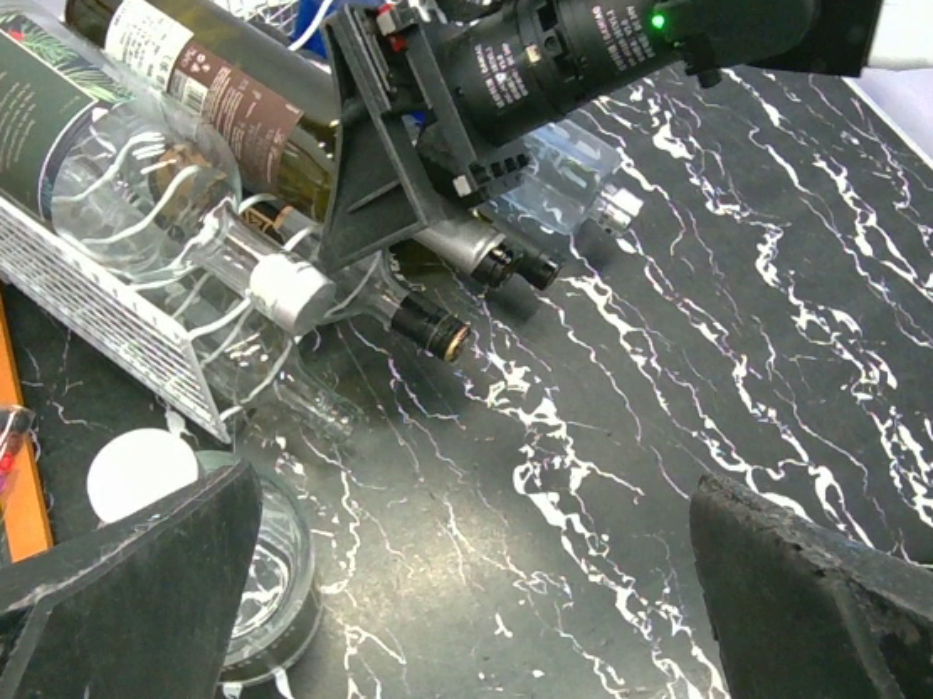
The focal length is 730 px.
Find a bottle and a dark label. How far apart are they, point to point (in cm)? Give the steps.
Bottle: pixel (71, 136), depth: about 32.6 cm
Dark label: pixel (15, 94), depth: about 32.7 cm
Difference across the image: about 3.3 cm
Depth difference = 32.7 - 32.6 = 0.1 cm
Total distance = sqrt(difference across the image^2 + depth difference^2) = sqrt(3.3^2 + 0.1^2) = 3.3 cm
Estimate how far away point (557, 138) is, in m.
0.537
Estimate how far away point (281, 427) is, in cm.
48.3
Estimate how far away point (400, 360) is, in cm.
52.0
